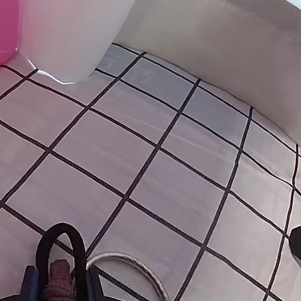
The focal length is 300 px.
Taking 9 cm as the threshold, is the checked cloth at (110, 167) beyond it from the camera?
Yes

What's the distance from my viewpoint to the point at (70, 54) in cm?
~17.7 cm

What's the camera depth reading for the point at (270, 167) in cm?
~19.8 cm

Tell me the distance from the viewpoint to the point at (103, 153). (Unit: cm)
~16.1 cm

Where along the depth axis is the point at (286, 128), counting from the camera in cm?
~22.8 cm

